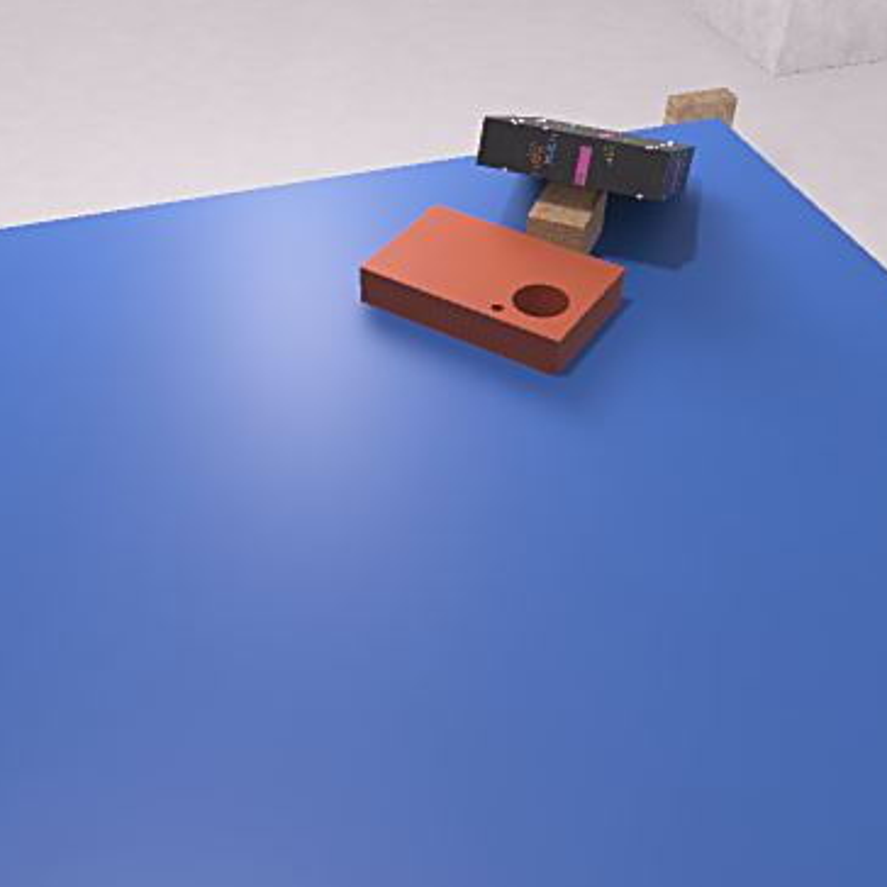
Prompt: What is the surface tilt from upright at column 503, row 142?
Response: 25 degrees

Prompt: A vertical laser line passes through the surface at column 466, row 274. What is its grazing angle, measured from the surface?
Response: 90 degrees

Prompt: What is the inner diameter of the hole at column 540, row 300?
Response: 4.6 cm

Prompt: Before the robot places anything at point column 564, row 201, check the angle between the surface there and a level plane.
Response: 0 degrees

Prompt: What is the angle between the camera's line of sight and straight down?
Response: 48 degrees

